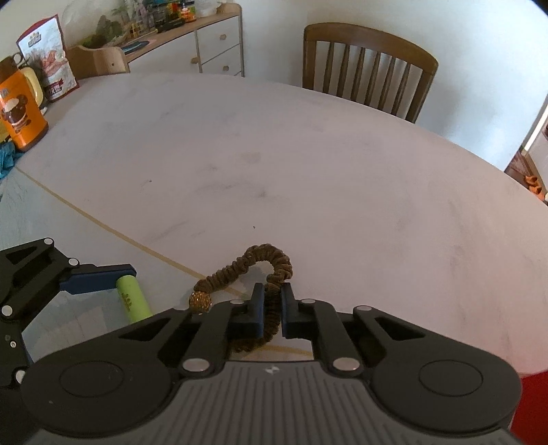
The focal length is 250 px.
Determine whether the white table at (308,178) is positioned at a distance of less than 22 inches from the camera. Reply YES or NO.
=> YES
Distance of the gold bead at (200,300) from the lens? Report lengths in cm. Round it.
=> about 16 centimeters
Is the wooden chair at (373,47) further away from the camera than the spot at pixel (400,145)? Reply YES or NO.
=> YES
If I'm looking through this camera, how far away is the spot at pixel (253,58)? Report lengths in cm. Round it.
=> about 91 centimeters
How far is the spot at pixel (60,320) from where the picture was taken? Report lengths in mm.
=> about 151 millimeters
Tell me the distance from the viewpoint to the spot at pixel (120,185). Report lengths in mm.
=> about 231 millimeters
